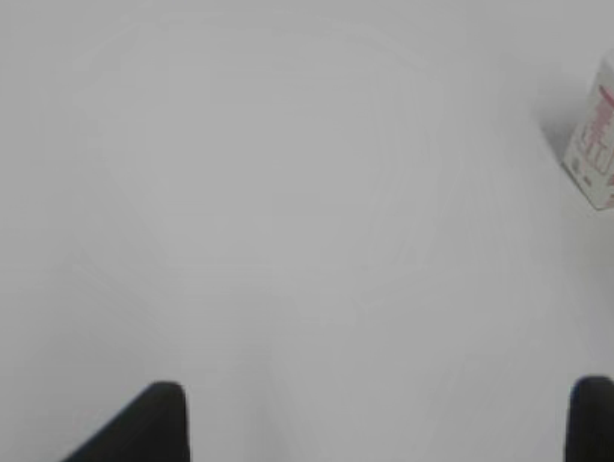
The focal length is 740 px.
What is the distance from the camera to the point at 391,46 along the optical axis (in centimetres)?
60.0

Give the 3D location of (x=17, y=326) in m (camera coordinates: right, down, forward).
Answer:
(-0.155, 0.051, 0.417)

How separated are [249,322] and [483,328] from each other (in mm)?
134

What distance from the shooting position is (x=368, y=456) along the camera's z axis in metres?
0.372

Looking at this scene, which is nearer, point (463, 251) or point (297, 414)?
point (297, 414)

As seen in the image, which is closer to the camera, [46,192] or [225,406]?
[225,406]

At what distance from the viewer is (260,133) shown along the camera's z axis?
52.6cm

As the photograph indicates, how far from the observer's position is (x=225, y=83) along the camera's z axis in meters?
0.560

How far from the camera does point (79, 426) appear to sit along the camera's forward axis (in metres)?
0.381

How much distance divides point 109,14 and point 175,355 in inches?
12.96

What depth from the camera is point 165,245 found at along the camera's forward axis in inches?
18.02

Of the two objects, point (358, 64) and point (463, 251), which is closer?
point (463, 251)

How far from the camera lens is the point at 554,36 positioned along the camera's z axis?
2.026 feet

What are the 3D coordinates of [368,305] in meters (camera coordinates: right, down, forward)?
(0.036, 0.044, 0.432)

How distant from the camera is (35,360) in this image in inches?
15.92

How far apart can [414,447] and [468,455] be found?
2.8 cm

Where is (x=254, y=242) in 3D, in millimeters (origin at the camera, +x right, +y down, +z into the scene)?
(-32, 7, 461)

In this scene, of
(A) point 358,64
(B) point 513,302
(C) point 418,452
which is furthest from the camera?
(A) point 358,64

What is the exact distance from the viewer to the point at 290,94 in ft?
1.821

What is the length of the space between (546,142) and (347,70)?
0.162 meters

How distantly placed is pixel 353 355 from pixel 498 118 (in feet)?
0.775

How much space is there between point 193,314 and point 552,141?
0.289m

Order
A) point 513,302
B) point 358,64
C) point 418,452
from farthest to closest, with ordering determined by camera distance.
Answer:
point 358,64 > point 513,302 > point 418,452
